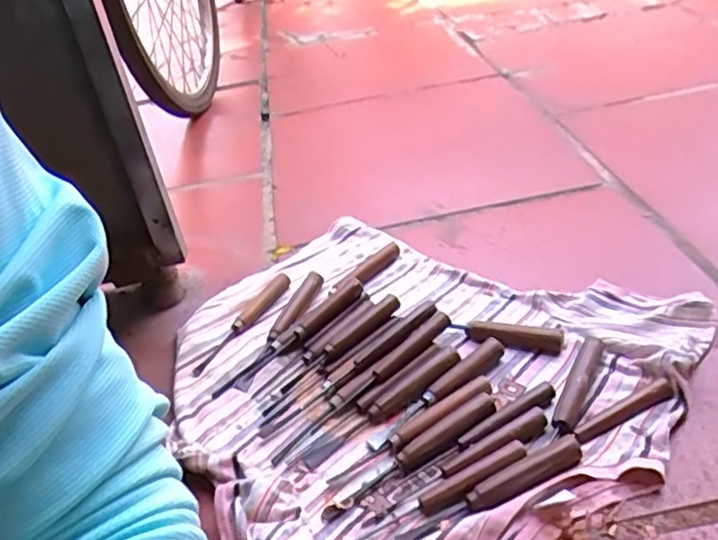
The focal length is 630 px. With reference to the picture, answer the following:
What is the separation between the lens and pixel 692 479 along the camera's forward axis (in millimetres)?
544

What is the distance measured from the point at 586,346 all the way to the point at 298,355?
0.314 m

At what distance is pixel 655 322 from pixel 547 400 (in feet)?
0.583

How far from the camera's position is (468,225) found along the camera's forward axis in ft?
3.121

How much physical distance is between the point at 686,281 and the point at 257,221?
658 mm

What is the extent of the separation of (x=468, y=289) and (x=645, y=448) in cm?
29.3

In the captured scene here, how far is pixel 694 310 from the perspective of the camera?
698mm

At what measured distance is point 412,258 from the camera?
0.874 m

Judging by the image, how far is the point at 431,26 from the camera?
86.25 inches

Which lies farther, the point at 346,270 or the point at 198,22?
the point at 198,22

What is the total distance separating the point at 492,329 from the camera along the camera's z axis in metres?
0.709

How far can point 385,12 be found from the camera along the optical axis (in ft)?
8.916

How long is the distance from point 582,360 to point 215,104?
130.5cm

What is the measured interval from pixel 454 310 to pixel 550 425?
0.727ft

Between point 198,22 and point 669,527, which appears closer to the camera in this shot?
point 669,527

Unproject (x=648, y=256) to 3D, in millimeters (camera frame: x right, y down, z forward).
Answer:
(397, -18, 876)

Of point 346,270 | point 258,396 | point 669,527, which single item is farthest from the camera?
point 346,270

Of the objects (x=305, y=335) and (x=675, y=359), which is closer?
(x=675, y=359)

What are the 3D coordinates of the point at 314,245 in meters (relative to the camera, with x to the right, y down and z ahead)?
(-0.067, -0.037, 0.951)

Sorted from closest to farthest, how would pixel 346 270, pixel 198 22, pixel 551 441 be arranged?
pixel 551 441 < pixel 346 270 < pixel 198 22

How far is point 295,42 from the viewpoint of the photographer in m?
2.226

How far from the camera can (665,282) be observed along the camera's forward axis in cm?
85.3

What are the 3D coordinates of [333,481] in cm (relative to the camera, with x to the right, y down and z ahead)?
(-2.4, 19.3, 58.3)
